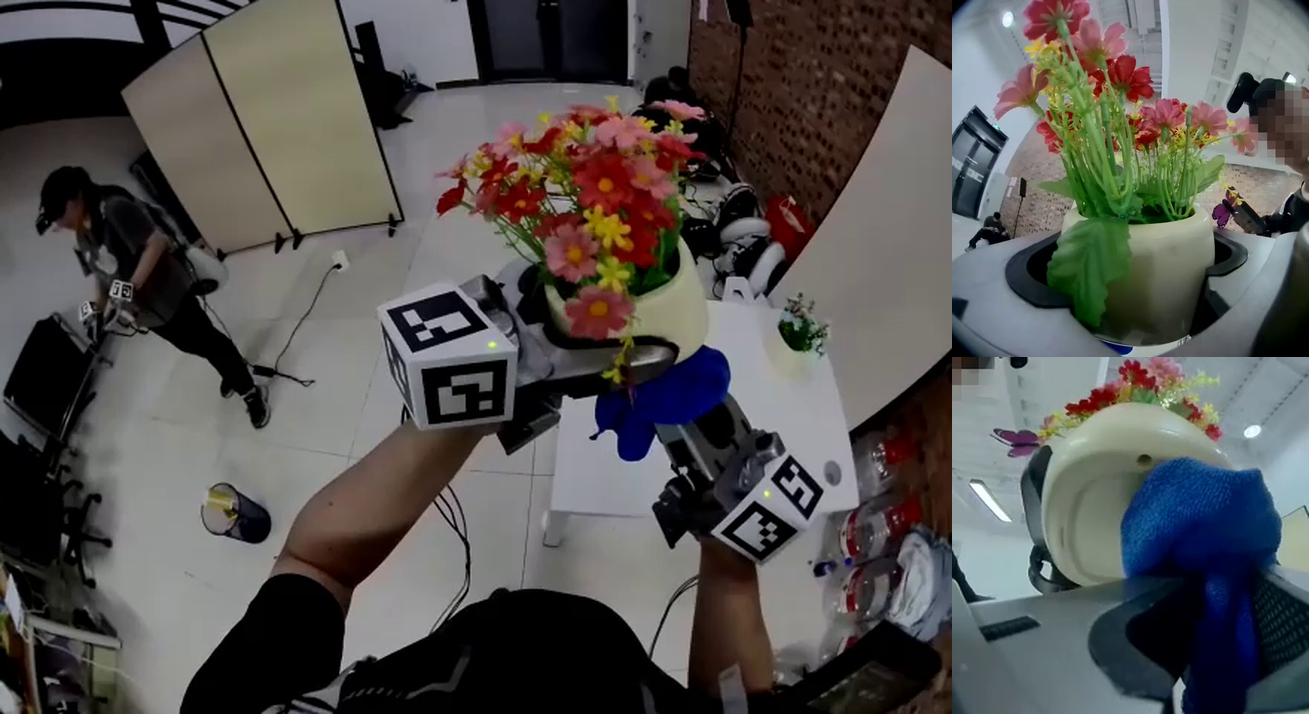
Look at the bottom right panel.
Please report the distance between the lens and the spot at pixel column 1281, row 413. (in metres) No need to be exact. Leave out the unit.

4.1

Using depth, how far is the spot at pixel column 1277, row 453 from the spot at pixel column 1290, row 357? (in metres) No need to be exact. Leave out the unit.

3.0

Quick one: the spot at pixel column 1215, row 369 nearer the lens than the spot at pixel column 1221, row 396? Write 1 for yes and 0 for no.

1

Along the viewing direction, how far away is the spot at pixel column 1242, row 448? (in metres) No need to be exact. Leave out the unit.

5.7

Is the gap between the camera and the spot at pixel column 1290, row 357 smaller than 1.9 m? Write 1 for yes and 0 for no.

0

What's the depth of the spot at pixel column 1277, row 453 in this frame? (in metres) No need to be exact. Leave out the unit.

4.7

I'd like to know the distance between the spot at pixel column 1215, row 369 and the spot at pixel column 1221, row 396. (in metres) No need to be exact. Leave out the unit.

0.9

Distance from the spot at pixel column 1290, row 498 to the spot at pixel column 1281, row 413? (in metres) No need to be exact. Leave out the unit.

2.8

